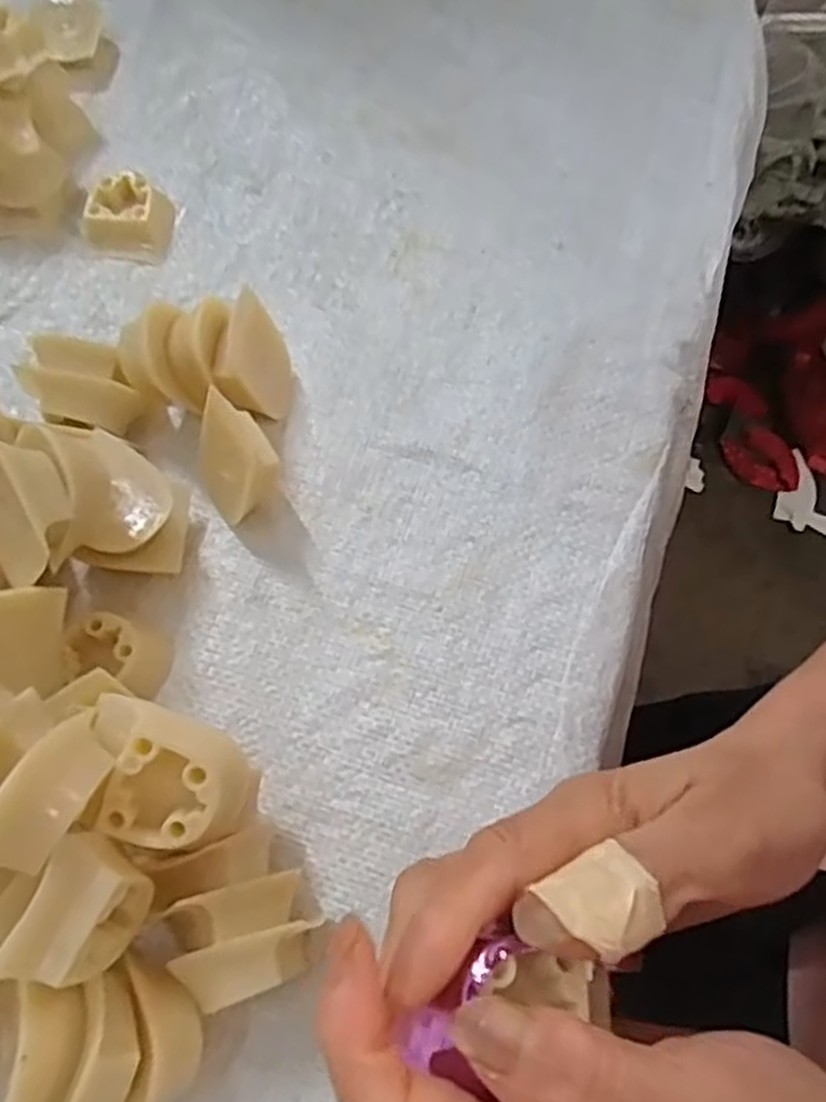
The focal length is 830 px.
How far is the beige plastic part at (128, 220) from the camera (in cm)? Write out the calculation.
Opposite edges: (81, 215), (176, 215)
Actual span ~ 4.4 cm
Apparent span = 176 - 81 = 95 px
Depth = focal length * actual span / apparent span = 830 * 4.4 / 95 = 38.4 cm
